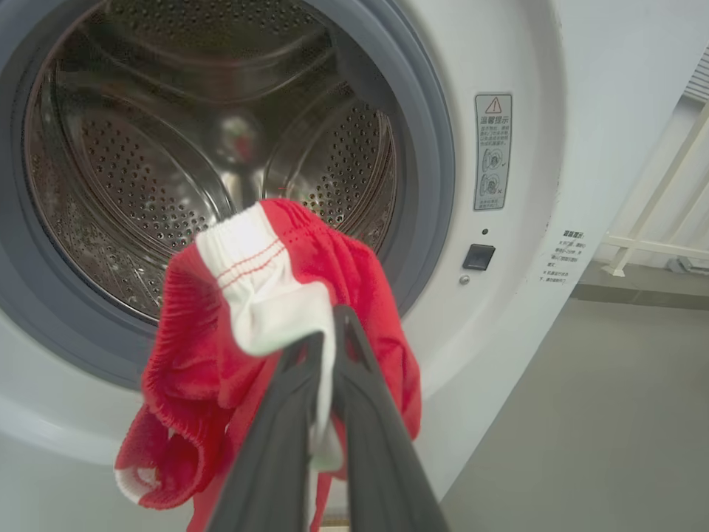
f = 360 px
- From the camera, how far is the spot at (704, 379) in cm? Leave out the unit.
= 110.7
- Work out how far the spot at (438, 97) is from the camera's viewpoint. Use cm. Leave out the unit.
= 22.2
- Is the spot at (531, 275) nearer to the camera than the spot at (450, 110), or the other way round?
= spot at (450, 110)
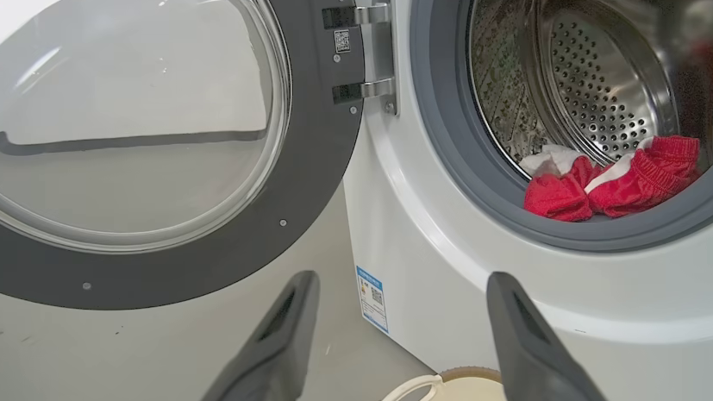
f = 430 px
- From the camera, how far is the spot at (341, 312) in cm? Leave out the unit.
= 75.9
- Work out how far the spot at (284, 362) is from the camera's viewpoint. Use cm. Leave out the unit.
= 7.3
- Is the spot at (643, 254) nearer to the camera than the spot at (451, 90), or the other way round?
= spot at (643, 254)
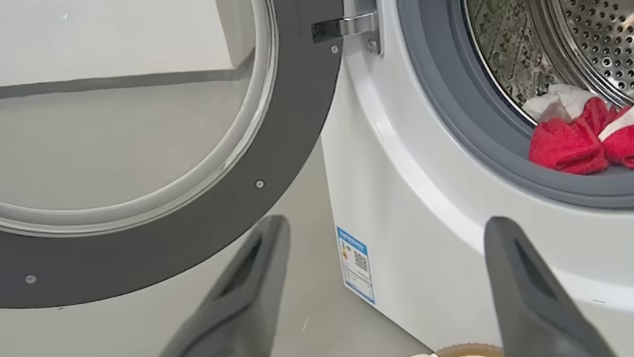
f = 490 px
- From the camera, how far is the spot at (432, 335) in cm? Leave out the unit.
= 58.4
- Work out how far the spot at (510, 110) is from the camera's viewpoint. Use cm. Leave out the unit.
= 47.3
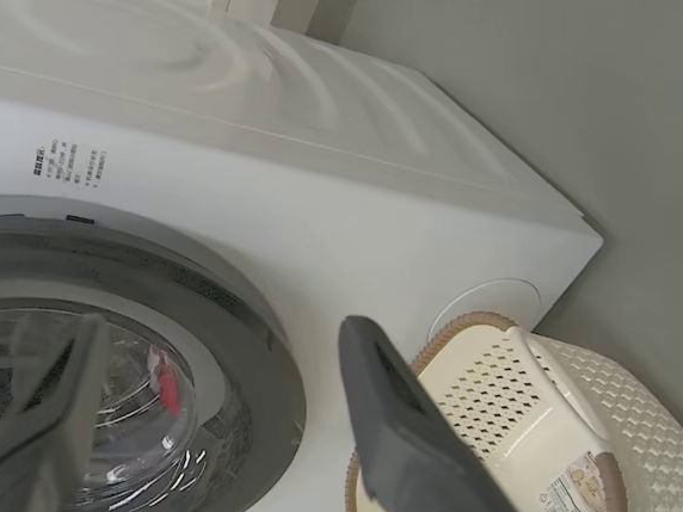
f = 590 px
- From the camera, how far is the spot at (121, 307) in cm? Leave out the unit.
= 41.1
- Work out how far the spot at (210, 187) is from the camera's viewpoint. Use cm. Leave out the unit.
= 41.3
